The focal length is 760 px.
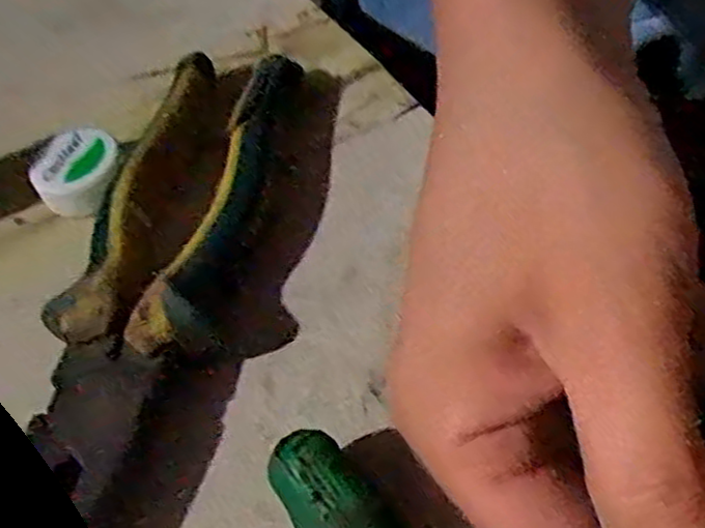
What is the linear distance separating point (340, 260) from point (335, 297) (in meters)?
0.01

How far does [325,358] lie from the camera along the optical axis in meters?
0.22

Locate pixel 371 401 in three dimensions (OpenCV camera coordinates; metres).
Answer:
(0.005, 0.038, 0.208)

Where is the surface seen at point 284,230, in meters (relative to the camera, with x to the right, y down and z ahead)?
(-0.022, -0.011, 0.244)

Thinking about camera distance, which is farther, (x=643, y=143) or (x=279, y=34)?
(x=279, y=34)

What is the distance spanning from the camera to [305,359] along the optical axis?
0.22m

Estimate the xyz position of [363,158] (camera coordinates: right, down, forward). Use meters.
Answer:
(0.004, -0.037, 0.265)

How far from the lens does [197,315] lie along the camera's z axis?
213 millimetres

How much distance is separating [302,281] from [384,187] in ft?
0.15

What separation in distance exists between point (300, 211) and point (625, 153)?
0.13 metres

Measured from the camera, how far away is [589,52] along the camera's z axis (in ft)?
0.48

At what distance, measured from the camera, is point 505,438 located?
15.0cm

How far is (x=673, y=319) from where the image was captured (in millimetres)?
132

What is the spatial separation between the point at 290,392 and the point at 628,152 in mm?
116

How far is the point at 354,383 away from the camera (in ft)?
0.70

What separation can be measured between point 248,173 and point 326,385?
75 mm

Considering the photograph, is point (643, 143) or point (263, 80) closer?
point (643, 143)

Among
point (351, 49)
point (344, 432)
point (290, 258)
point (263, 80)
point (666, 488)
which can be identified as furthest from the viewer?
point (351, 49)

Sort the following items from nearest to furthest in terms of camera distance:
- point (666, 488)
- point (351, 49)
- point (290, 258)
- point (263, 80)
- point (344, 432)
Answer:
point (666, 488) → point (344, 432) → point (290, 258) → point (263, 80) → point (351, 49)

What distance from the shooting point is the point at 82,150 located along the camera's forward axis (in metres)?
0.26

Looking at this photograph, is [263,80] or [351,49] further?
[351,49]

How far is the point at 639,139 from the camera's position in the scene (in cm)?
13.9

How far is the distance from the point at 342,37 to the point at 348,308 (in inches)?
5.20
